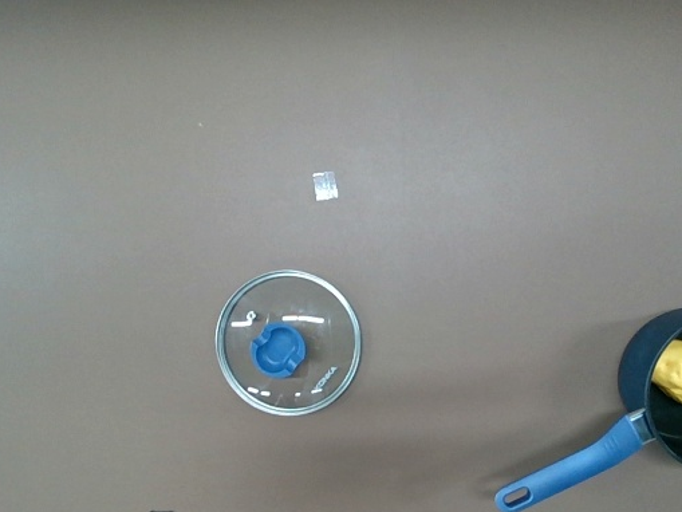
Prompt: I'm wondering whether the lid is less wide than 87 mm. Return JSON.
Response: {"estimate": false}

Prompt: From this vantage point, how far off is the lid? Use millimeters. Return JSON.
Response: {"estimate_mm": 609}

